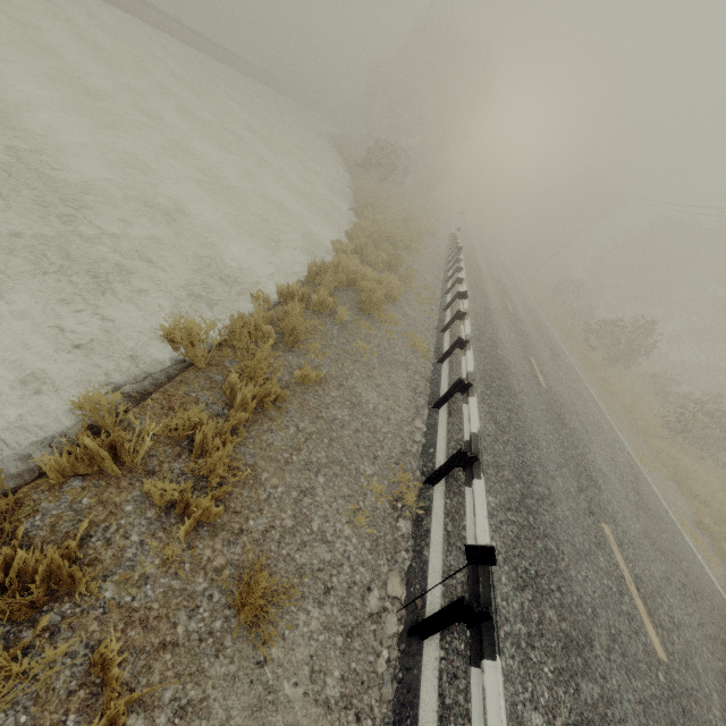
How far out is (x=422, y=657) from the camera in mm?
3342

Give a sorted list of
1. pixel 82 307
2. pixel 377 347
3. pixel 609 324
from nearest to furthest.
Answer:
pixel 82 307 → pixel 377 347 → pixel 609 324

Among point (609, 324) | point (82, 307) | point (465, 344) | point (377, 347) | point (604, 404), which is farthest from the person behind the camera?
point (609, 324)

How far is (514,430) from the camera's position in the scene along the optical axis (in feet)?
25.7

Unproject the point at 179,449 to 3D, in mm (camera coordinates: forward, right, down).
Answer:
(3736, -1886, 893)

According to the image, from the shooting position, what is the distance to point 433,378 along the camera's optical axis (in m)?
8.05

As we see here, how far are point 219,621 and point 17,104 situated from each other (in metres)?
12.1

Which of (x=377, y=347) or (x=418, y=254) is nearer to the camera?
(x=377, y=347)

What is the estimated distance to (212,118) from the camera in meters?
17.7

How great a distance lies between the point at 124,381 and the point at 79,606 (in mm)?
2559

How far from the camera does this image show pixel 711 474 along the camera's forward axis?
15391mm

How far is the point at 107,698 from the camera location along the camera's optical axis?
219 centimetres

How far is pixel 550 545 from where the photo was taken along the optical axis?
5469 millimetres

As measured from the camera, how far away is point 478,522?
13.3ft

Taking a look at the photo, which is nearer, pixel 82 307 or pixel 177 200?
pixel 82 307

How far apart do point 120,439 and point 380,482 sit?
10.0ft

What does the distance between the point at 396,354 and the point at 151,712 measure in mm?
6592

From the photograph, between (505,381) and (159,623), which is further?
(505,381)

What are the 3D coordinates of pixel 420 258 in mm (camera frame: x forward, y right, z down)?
(17078, 2695, -4937)

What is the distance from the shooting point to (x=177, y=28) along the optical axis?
3150 centimetres

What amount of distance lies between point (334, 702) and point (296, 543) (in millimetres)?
1245
